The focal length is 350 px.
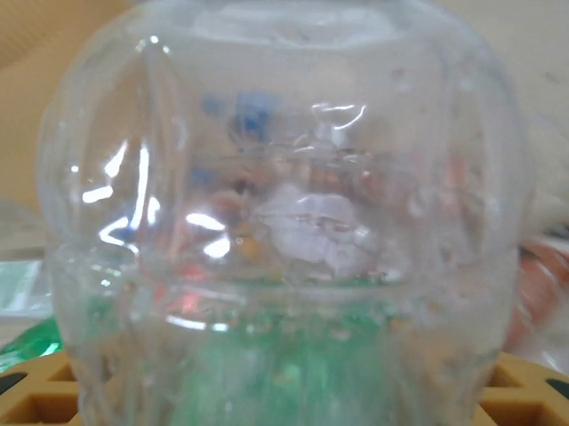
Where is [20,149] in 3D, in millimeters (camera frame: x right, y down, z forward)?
(-222, -52, 293)

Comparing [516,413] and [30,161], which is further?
[30,161]

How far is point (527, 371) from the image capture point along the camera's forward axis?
6.4 centimetres

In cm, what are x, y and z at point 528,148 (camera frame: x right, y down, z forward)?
(22.7, -5.7, 32.0)

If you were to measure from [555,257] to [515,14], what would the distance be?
0.313 metres

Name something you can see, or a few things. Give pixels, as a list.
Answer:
- clear white-capped plastic bottle (284,223)

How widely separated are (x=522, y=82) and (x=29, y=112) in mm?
451

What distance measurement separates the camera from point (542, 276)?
0.740 ft

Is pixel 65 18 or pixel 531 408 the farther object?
pixel 65 18

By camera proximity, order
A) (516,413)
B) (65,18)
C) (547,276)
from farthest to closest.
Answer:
(65,18)
(547,276)
(516,413)

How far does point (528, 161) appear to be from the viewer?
12.42 inches

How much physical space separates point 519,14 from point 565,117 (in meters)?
0.152

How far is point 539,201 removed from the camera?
29.7cm

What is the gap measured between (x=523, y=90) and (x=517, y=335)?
10.09 inches

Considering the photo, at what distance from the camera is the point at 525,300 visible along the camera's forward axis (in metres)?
0.220

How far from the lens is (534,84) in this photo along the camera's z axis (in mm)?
348

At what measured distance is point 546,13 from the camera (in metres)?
0.383

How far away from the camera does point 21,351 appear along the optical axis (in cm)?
29.8
